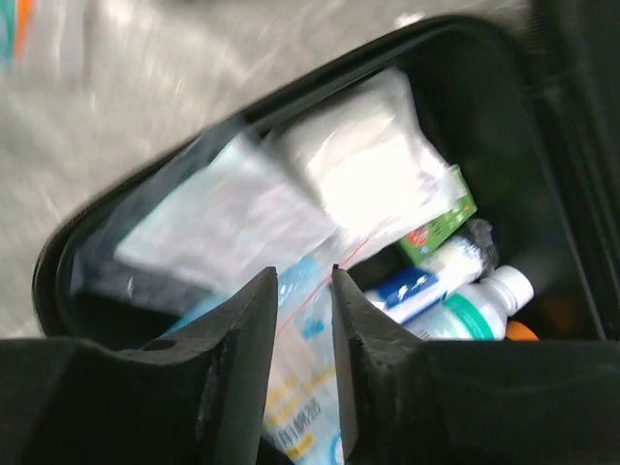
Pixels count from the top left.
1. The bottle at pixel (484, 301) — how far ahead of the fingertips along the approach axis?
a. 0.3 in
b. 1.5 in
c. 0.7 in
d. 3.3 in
b. 1.5 in
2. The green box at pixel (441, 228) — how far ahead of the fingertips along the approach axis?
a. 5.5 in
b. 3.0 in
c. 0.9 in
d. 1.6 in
b. 3.0 in
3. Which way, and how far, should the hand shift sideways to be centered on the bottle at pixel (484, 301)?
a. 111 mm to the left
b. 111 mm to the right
b. 111 mm to the right
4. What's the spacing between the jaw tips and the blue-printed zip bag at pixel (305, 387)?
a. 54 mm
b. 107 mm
b. 107 mm
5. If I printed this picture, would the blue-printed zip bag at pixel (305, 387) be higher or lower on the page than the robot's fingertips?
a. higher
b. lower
b. lower
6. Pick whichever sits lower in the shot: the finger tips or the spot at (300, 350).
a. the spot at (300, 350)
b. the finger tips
a. the spot at (300, 350)
